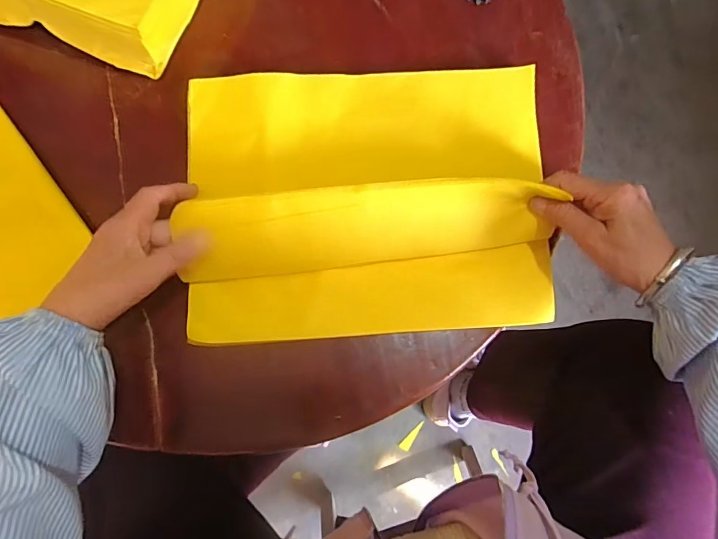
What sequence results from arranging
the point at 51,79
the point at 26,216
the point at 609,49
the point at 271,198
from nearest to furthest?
the point at 271,198 < the point at 26,216 < the point at 51,79 < the point at 609,49

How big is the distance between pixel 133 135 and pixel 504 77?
1.282ft

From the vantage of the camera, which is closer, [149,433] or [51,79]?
[149,433]

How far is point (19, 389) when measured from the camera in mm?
276

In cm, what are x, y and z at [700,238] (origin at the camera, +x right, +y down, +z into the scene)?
(85.2, -7.8, 106.9)

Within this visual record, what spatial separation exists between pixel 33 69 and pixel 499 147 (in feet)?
1.63

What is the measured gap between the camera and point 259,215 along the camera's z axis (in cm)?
36.9

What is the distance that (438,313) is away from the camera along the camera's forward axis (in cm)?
43.1

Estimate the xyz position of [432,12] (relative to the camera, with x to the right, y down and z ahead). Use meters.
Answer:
(0.083, -0.288, 0.481)

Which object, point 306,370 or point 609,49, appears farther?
point 609,49

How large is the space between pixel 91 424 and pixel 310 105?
0.34m

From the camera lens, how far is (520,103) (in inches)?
17.72

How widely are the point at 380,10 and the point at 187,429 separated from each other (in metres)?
0.49

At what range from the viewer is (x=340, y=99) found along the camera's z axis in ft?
1.44

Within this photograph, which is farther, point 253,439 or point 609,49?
point 609,49

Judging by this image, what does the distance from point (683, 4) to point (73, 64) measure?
4.857ft

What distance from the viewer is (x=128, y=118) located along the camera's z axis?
0.45m

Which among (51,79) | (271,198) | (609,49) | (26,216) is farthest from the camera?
(609,49)

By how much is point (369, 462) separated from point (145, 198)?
723 mm

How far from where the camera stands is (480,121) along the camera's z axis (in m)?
0.45

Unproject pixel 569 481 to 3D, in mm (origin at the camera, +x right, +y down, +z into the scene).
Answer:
(214, 216, 436)

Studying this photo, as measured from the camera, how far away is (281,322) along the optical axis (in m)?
0.41

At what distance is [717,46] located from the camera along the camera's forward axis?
1081 mm
